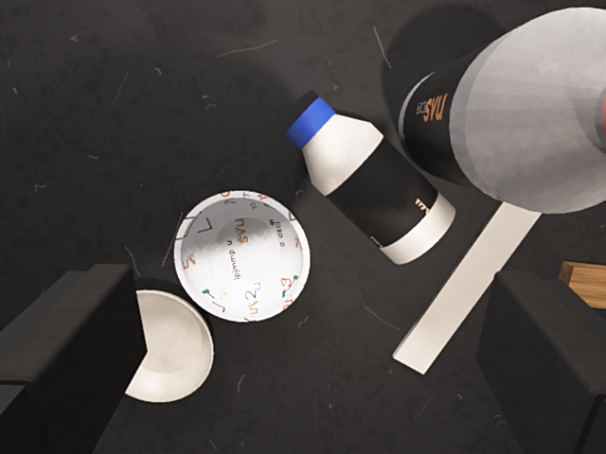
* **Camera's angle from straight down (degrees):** 13
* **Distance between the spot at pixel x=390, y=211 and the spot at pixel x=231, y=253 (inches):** 4.6
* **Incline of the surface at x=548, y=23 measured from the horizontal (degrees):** 59
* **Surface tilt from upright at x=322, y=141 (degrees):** 59
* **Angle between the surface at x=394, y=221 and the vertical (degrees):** 76
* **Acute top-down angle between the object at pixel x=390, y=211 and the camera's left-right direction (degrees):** 44
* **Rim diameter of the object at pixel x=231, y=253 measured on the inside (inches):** 3.2
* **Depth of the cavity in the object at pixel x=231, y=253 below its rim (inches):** 0.8
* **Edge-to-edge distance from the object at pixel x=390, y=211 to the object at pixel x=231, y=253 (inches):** 0.9
